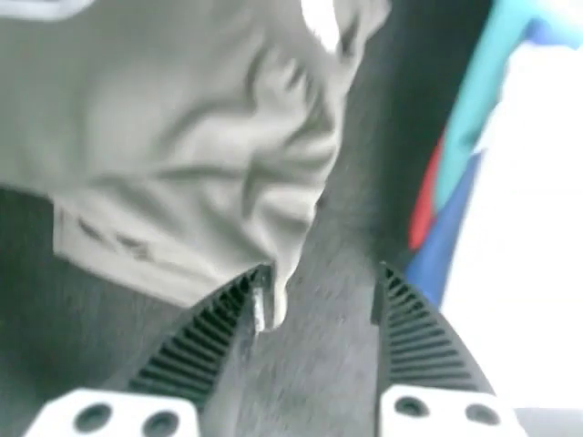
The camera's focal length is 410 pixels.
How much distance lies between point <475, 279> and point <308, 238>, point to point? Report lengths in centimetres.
9.0cm
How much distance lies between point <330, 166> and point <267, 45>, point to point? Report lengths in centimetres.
6.9cm
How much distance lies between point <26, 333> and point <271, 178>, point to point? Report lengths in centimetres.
16.6cm
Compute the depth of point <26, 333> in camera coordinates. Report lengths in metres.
0.237m
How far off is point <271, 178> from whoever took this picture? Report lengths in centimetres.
22.2cm
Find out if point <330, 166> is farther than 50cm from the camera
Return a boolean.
false
